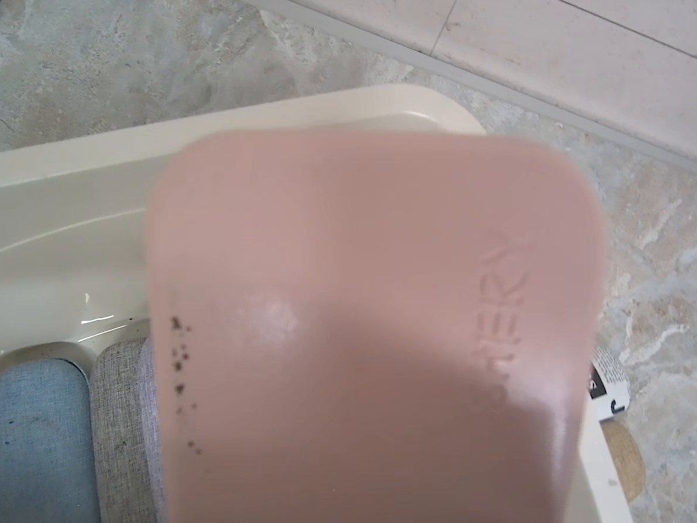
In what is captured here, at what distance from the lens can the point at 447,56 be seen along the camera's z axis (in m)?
0.404

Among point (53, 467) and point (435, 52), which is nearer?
point (53, 467)

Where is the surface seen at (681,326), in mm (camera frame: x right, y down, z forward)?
(313, 59, 373)

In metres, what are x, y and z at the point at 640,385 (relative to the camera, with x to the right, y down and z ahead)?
(0.261, 0.105, 0.350)

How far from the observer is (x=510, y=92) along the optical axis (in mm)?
407

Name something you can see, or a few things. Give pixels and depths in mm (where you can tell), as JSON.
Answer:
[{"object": "light blue case", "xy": [36, 477], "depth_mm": 231}, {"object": "grey case", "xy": [124, 415]}, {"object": "pink case", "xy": [373, 354]}]

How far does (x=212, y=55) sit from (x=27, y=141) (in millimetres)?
158

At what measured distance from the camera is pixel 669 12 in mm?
357

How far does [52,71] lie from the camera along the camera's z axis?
0.324 meters

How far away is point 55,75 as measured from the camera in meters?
0.324

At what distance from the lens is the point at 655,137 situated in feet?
1.404

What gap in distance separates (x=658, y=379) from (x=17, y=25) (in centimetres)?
61.4

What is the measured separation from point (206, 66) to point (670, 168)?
18.16 inches

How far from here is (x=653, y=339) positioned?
0.364m

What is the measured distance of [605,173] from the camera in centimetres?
40.2

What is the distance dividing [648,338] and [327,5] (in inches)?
16.31

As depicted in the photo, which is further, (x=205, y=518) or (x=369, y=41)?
(x=369, y=41)

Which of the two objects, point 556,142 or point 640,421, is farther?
point 556,142
